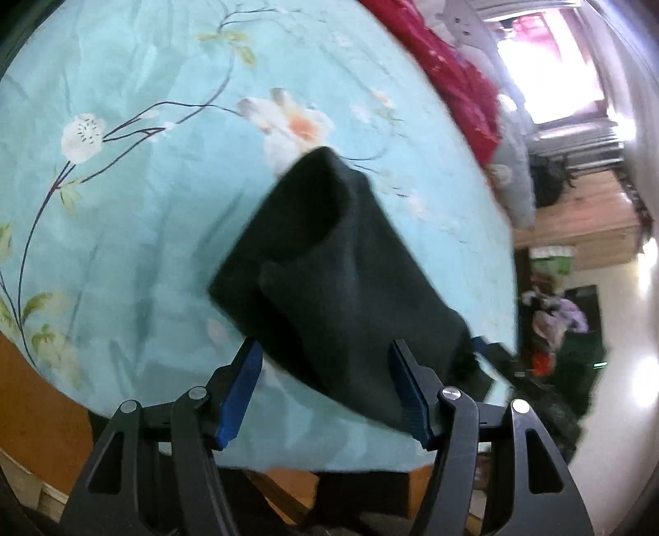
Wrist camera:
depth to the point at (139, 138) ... 8.9cm
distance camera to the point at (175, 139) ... 10.4cm
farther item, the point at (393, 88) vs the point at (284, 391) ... the point at (393, 88)
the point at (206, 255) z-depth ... 11.4cm
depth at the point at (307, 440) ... 13.9cm
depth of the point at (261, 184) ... 14.0cm
